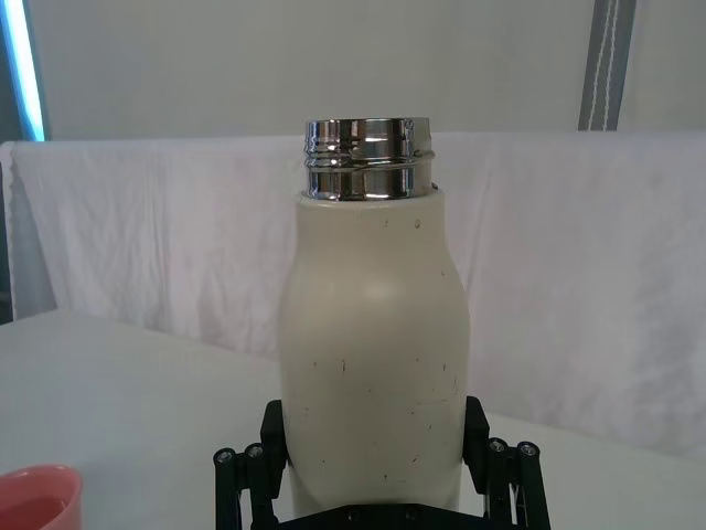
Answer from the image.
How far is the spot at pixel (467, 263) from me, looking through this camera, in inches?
20.5 inches

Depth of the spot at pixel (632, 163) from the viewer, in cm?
43.0 centimetres

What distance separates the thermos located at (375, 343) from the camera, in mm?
119 millimetres

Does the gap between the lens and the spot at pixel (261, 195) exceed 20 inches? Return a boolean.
true

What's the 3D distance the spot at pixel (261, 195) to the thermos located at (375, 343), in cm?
55.3 centimetres

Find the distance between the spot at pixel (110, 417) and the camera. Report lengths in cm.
46.8 centimetres

